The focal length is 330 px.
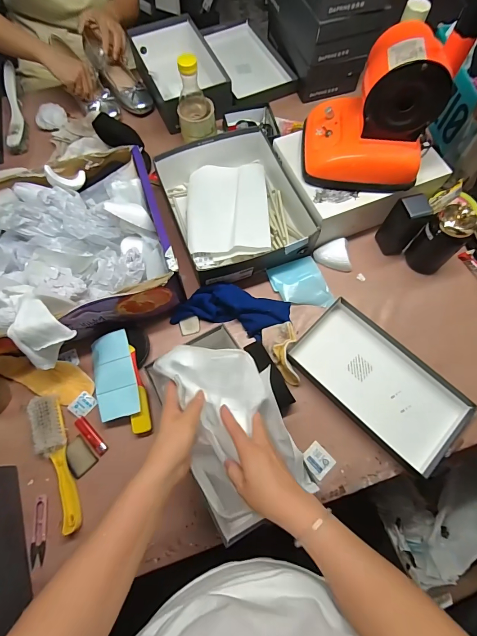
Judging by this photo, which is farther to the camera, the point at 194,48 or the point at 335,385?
the point at 194,48

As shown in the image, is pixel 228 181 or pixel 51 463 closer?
pixel 51 463

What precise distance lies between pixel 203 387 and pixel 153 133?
0.732 m

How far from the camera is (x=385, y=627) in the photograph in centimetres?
30.4

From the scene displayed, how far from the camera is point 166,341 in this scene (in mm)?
662

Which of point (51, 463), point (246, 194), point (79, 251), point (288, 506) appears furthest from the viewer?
point (246, 194)

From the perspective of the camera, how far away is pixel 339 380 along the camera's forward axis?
0.635 metres

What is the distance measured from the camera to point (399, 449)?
590 mm

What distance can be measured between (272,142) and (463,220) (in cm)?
40.6

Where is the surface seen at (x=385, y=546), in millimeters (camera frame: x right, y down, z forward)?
(338, 525, 760)

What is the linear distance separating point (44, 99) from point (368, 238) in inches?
36.58

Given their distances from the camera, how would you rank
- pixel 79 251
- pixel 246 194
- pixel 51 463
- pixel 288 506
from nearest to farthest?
1. pixel 288 506
2. pixel 51 463
3. pixel 79 251
4. pixel 246 194

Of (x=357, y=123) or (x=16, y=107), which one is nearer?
(x=357, y=123)

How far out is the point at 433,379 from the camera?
609 millimetres

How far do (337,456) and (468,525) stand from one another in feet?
1.864

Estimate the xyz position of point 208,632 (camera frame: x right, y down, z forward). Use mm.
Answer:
(-26, 270, 284)

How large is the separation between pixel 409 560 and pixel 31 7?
5.598ft

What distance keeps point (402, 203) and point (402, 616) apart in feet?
1.989

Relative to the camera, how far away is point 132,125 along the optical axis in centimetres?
89.1

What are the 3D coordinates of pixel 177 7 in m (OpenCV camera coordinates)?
(-0.373, -1.913, 2.037)

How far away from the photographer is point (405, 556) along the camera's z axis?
781mm

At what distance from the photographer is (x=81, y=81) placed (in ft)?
2.619

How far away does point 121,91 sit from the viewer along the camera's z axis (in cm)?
85.5
